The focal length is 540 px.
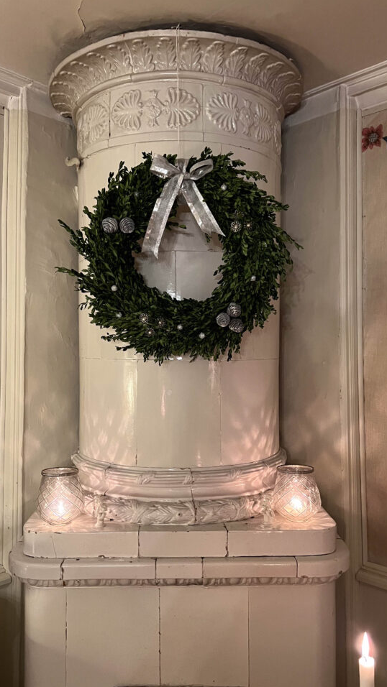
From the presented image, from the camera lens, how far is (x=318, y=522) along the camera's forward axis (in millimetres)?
1741

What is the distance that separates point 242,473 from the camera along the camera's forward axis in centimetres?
182

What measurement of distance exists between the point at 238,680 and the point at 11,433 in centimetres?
116

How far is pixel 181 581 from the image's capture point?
1639mm

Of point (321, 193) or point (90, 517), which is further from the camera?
point (321, 193)

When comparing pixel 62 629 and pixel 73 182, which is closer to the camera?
pixel 62 629

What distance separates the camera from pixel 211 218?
1689mm

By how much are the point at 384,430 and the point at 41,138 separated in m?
1.75

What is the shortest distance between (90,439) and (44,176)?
1.06m

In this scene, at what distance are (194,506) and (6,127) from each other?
1576 mm

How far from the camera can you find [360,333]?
2072mm

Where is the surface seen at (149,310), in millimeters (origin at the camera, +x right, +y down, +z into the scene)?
(-138, -104, 1670)

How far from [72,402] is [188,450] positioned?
649 millimetres

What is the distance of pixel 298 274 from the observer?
7.24 ft

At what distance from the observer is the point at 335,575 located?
5.49 ft

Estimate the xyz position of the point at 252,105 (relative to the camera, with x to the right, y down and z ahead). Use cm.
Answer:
(21, -83, 188)

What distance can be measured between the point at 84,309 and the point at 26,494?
29.6 inches

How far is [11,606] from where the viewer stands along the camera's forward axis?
202 centimetres

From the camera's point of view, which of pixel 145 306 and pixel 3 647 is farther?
pixel 3 647

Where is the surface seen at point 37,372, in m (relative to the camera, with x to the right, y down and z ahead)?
(-0.62, 0.12, 2.11)

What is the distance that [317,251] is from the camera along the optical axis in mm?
2168
